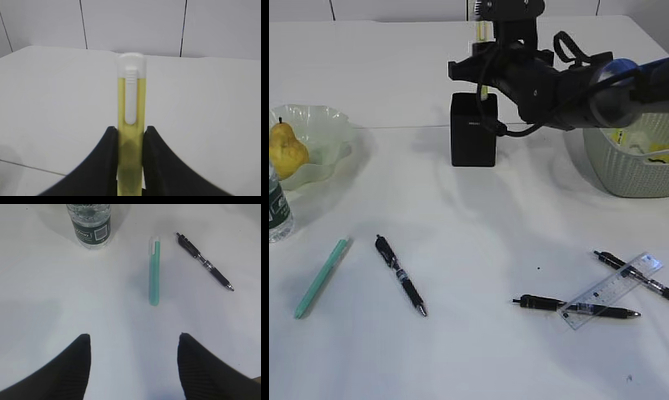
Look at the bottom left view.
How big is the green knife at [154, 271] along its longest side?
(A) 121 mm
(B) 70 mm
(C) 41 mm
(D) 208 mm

A

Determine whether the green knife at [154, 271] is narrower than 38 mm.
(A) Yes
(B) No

A

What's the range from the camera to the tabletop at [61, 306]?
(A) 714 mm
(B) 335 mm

B

